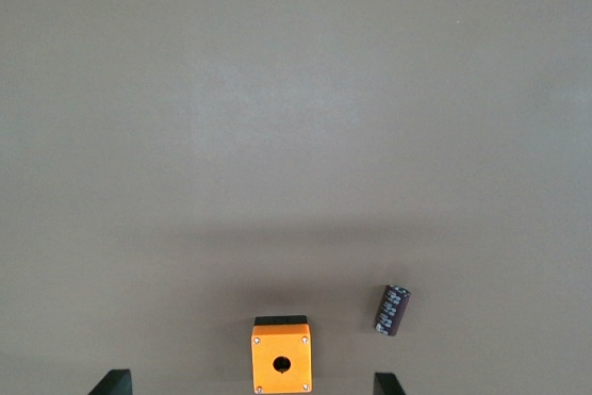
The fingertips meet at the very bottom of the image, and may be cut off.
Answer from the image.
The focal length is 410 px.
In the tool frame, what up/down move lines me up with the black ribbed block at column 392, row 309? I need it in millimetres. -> 82mm down
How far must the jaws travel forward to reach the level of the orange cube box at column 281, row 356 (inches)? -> 12.9in
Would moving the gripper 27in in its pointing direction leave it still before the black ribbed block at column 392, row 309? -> nope
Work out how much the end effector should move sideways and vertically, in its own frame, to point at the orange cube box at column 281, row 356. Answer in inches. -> 0.4in to the right / 5.1in down
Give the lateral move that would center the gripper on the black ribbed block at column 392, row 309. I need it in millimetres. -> 155mm to the right
